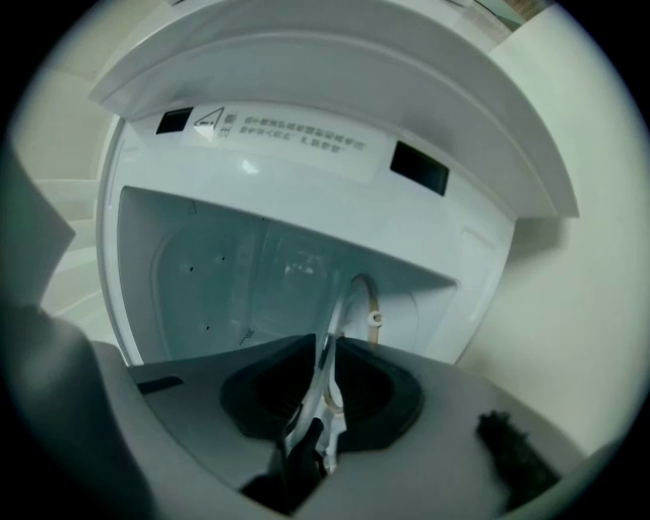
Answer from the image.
Query: camera to the spot at (264,259) distance pls
(in cm)
Result: 29.3
Query: I need the actual distance from the spot at (244,140) to the spot at (453,313), not the on-screen one. (in cm)
Result: 11.3
Query: Which of the spot at (246,143) or the spot at (228,250) is the shorter distance from the camera?
Result: spot at (246,143)
Query: Give the depth of the spot at (244,140) relative to the camera. (in cm)
Result: 4.0
